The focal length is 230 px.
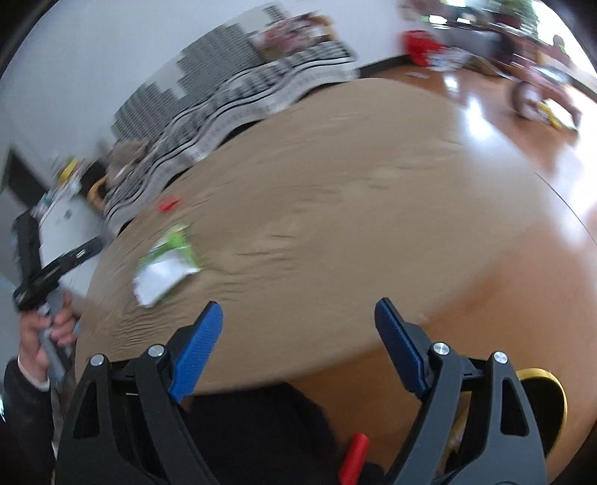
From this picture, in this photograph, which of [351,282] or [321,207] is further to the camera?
[321,207]

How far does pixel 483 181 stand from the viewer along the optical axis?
0.582ft

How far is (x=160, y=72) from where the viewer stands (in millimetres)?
977

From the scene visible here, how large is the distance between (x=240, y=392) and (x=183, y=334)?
13.5cm

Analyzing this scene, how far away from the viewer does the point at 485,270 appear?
14.0 cm

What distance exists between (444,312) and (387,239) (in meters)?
0.08

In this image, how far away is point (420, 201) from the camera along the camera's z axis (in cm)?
20.1

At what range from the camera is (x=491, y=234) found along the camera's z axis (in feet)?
0.49

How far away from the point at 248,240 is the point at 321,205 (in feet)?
0.32

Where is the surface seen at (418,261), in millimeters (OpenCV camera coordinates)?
(99, 14, 174)

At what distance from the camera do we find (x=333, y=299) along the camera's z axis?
0.626ft

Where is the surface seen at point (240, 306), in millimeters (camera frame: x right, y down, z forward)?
(-62, 65, 228)

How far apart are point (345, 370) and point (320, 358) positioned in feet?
0.07

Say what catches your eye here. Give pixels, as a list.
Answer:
- black bin [545,388]
- pink ride-on toy [537,86]

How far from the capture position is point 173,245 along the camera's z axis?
281mm

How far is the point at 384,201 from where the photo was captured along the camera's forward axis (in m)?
0.22

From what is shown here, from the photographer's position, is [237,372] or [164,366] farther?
[237,372]
